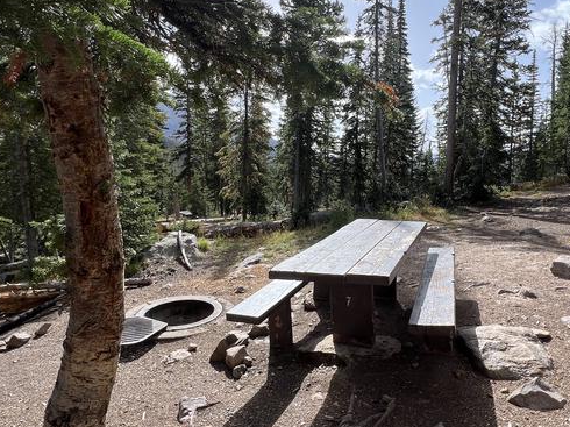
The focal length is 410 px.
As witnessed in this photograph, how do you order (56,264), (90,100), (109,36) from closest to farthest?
(109,36) → (90,100) → (56,264)

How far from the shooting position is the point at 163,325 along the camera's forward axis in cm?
586

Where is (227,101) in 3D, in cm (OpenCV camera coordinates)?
(-57, -112, 415)

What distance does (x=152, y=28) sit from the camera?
3.43 metres

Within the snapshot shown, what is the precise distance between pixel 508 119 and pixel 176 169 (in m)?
29.2

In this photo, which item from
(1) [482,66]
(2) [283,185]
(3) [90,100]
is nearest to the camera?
(3) [90,100]

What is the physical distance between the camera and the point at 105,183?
2.22m

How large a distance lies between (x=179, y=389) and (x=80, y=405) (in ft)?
6.55

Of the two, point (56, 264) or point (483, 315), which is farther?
point (56, 264)

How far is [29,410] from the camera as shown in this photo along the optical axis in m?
4.34

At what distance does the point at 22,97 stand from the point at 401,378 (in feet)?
12.1

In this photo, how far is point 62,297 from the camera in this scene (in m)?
8.06

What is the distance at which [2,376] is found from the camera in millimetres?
5402

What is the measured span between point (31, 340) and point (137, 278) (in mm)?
2506

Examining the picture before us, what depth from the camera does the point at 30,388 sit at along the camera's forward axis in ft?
16.0

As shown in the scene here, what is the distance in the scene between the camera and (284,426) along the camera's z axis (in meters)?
3.42

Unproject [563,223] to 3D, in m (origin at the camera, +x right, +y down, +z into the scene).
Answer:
(8.30, 0.31, 11.73)

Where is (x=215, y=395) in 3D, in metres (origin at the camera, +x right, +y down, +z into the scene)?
(-0.65, 1.74, 4.10)

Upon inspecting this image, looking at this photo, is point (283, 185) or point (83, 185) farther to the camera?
point (283, 185)

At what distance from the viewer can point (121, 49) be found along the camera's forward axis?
1.24 metres

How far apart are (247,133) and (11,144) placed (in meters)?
11.1

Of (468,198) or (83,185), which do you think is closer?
(83,185)

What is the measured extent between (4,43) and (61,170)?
1.08 meters
